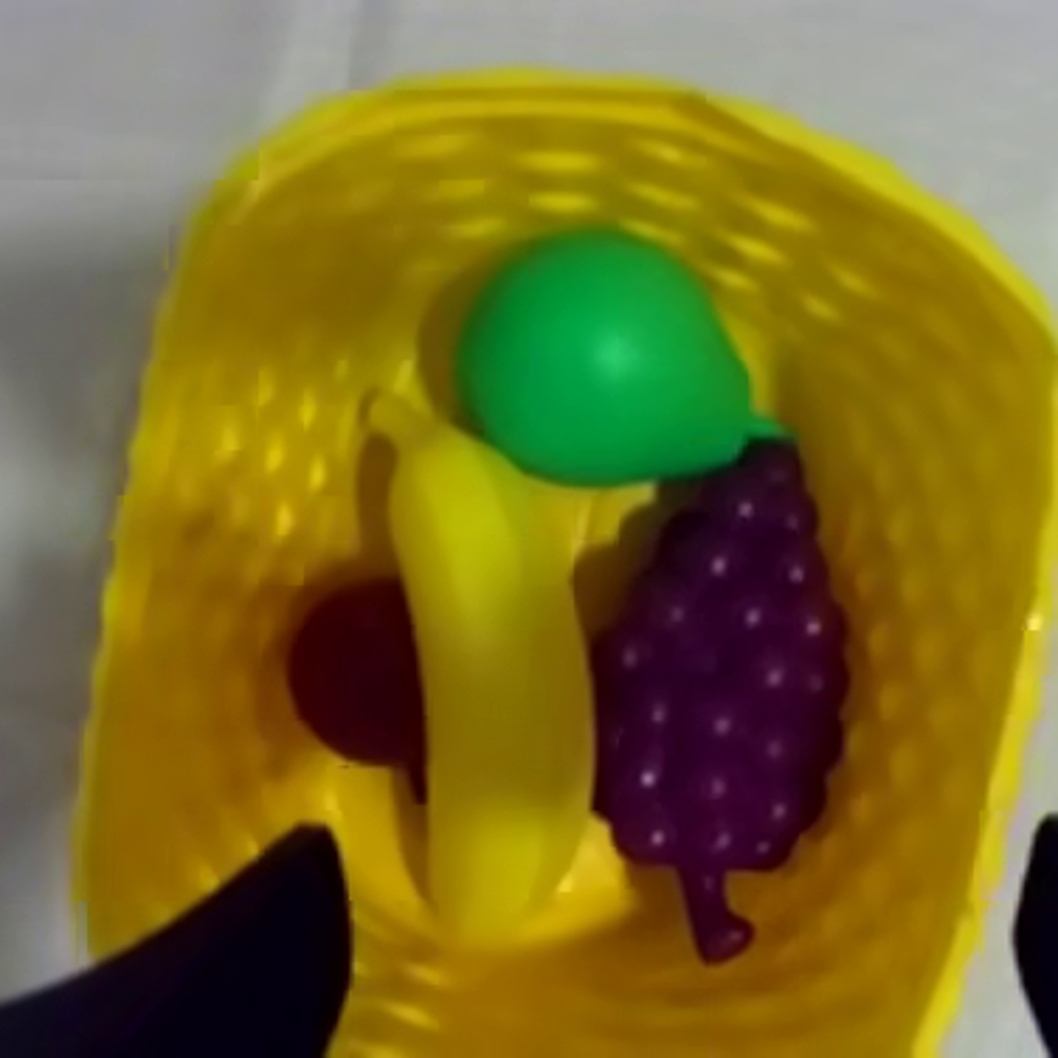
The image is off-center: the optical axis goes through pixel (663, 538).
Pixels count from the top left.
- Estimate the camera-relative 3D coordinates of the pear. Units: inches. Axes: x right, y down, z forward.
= [-0.6, -1.8, 10.2]
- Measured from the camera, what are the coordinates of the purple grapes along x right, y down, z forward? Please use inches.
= [0.6, 1.5, 10.7]
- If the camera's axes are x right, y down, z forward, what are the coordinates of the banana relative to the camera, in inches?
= [-1.6, 1.3, 9.7]
